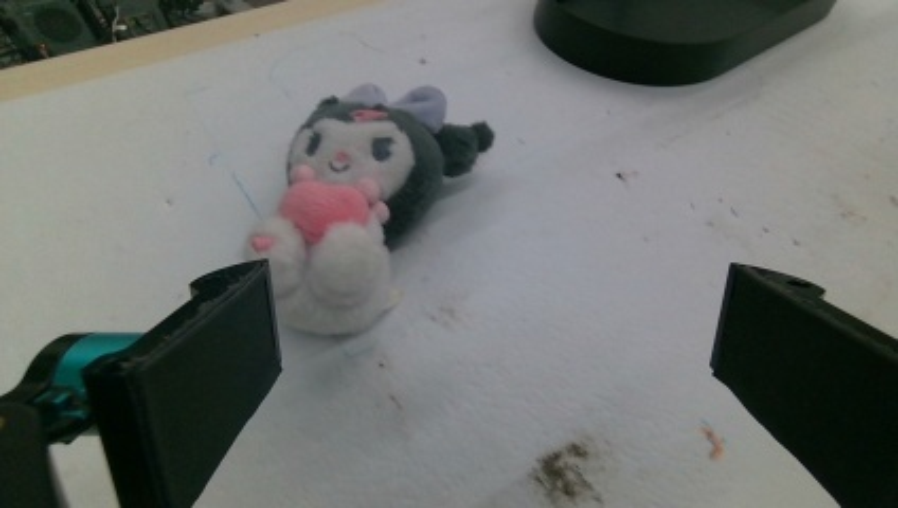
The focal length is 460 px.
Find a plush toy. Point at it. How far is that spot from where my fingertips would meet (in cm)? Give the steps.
Where the fingertips would meet: at (488, 284), depth ≈ 11.4 cm
Plush toy: at (378, 140), depth ≈ 18.1 cm
Forward = object depth - fingertip depth = 18.1 - 11.4 = 6.7 cm
Right of the fingertips ≈ -3.8 cm
Down from the fingertips ≈ -5.2 cm
Distance = √(forward² + right² + down²) = √(6.7² + (-3.8)² + (-5.2)²) = 9.3 cm
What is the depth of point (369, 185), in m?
0.171
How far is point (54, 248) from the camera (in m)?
0.208
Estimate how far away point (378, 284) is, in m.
0.161
